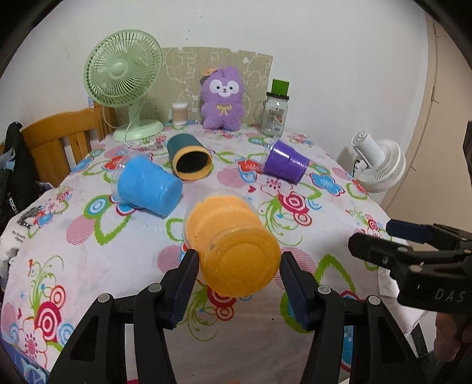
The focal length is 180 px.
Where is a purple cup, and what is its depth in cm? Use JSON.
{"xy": [280, 162], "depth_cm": 31.0}
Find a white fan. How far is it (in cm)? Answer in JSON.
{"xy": [386, 162], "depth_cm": 58.3}
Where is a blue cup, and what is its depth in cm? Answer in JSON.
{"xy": [140, 183], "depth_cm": 20.1}
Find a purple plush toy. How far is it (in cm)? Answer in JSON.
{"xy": [221, 92], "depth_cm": 47.8}
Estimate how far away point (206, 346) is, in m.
0.121
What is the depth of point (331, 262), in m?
0.204
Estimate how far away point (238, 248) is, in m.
0.104
